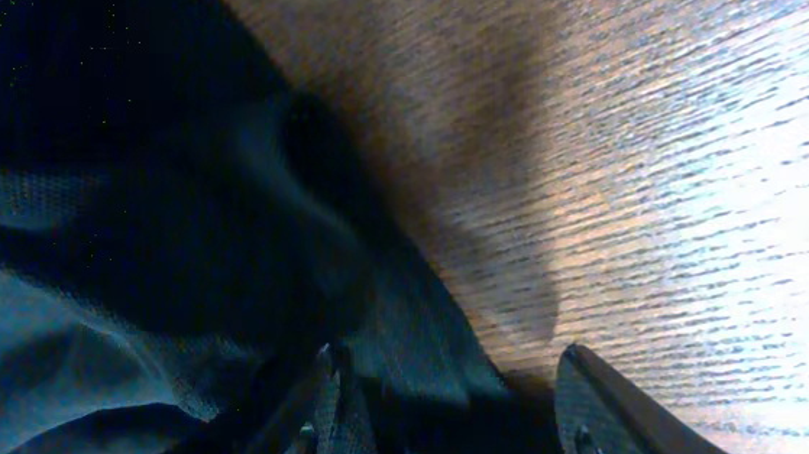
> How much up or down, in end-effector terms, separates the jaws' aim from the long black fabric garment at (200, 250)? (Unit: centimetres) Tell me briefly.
It's 1.7 cm up.
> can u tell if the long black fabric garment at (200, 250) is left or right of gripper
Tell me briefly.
Looks like left.
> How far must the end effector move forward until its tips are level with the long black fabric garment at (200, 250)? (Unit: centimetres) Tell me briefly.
1.6 cm ahead.
